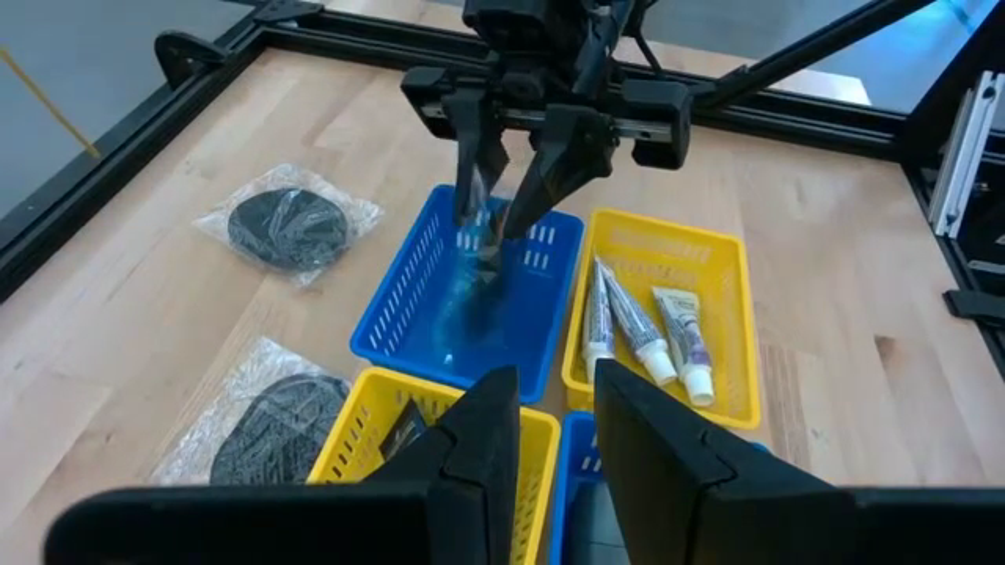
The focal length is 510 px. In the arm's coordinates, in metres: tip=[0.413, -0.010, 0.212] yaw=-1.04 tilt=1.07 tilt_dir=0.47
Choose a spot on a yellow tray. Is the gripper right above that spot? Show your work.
Yellow tray: pixel (661, 253)
Where the gripper would land: below the image
Offset right in the image: about 0.123 m
Offset up in the image: about 0.213 m
Image right, in the arm's axes = (cos(yaw), sin(yaw)) = (cos(-1.04), sin(-1.04)) = (0.506, -0.862)
Image up, in the arm's axes = (-sin(yaw), cos(yaw)) = (0.862, 0.506)
Move = offset right * image right + offset up * image up = 0.123 * (0.506, -0.862) + 0.213 * (0.862, 0.506) = (0.246, 0.002) m
New position = tip + move = (0.413, -0.010) + (0.246, 0.002) = (0.659, -0.008) m
Distance to move = sqrt(0.246^2 + 0.002^2) = 0.246 m
Lined up (within 0.02 m)? 0.246 >= 0.02, so no
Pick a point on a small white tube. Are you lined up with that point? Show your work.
Small white tube: pixel (599, 324)
Where the gripper would land: below the image
Offset right in the image: about 0.070 m
Offset up in the image: about 0.151 m
Image right, in the arm's axes = (cos(yaw), sin(yaw)) = (cos(-1.04), sin(-1.04)) = (0.506, -0.862)
Image up, in the arm's axes = (-sin(yaw), cos(yaw)) = (0.862, 0.506)
Move = offset right * image right + offset up * image up = 0.070 * (0.506, -0.862) + 0.151 * (0.862, 0.506) = (0.166, 0.016) m
New position = tip + move = (0.413, -0.010) + (0.166, 0.016) = (0.579, 0.006) m
Distance to move = sqrt(0.166^2 + 0.016^2) = 0.167 m
Lined up (within 0.02 m)? 0.167 >= 0.02, so no
